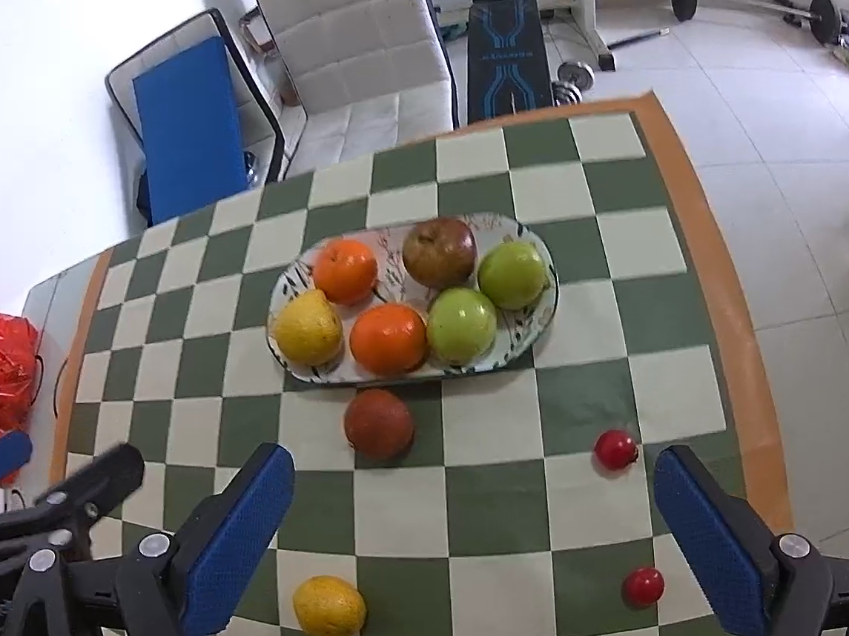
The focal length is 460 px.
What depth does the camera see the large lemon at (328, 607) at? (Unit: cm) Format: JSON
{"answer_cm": 27.3}

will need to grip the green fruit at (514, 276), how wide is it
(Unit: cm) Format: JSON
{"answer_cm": 5.2}

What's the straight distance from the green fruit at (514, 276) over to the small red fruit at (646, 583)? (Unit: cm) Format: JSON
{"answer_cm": 25.4}

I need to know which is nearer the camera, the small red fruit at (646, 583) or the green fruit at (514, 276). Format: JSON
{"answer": "small red fruit"}

